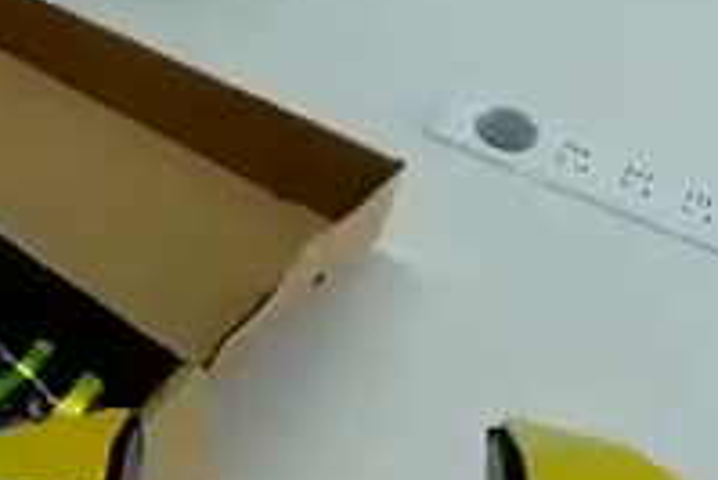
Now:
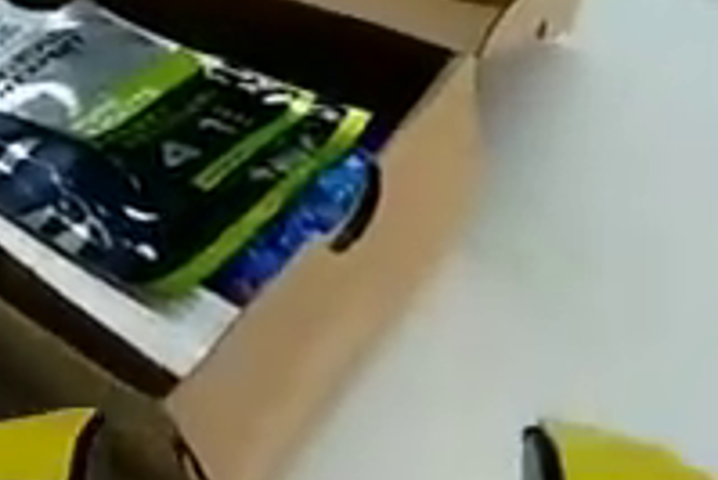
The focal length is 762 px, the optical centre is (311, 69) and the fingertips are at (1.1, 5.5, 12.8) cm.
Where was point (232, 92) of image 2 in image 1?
out of view
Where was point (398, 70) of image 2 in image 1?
[132, 352]
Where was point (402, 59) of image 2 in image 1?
[134, 345]
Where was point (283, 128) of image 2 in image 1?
[10, 388]
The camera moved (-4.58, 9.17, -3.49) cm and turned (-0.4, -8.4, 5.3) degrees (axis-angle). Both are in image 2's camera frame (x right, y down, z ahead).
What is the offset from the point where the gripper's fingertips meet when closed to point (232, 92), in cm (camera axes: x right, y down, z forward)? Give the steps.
Same point in image 1: out of view, so can't triangulate
Depth by eye ≈ 28.8 cm
Right of the camera = (x − centre x) × depth ÷ focal length = (232 − 311) × 28.8 ÷ 762 = -3.0 cm
Down from the camera = (y − centre y) × depth ÷ focal length = (92 − 69) × 28.8 ÷ 762 = 0.9 cm
From the fingertips = (right, down, depth) − fingertips = (-3.0, 0.9, 28.8) − (1.1, 5.5, 12.8) = (-4.1, -4.6, 16.0) cm
Is that point where the fingertips would close? no
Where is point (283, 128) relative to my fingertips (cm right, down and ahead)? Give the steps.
Same point in image 1: (10, 388)
Lens distortion: too large to triangulate
Depth by eye ≈ 26.4 cm
Right of the camera = (x − centre x) × depth ÷ focal length = (283 − 311) × 26.4 ÷ 762 = -1.0 cm
Down from the camera = (y − centre y) × depth ÷ focal length = (128 − 69) × 26.4 ÷ 762 = 2.0 cm
From the fingertips = (right, down, depth) − fingertips = (-1.0, 2.0, 26.4) − (1.1, 5.5, 12.8) = (-2.1, -3.5, 13.6) cm
Is that point where the fingertips would close? no
